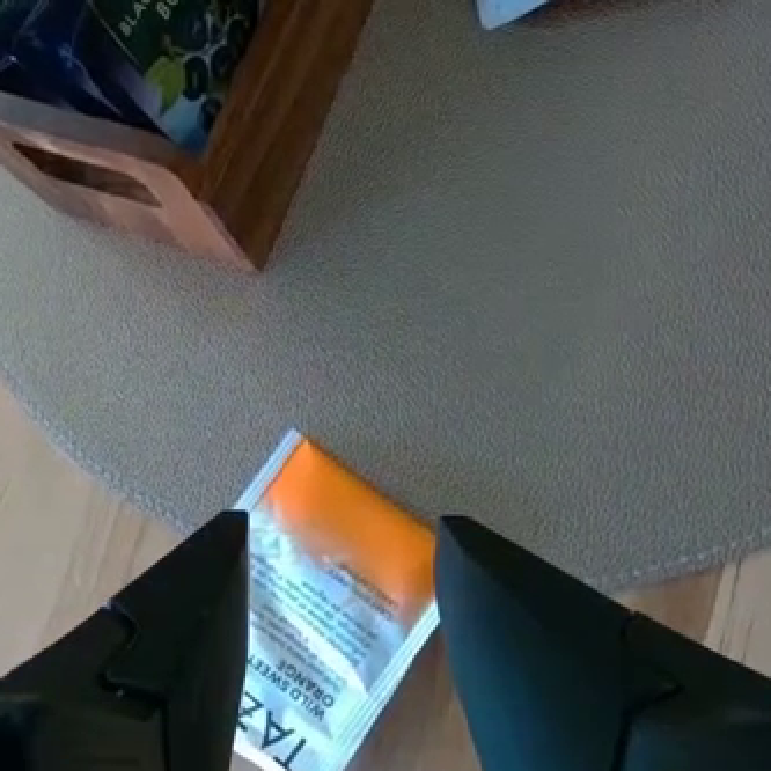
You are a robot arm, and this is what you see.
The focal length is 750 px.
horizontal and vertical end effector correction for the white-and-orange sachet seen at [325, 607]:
Left: 0 mm and down: 62 mm.
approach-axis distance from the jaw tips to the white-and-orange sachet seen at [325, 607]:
79 mm.
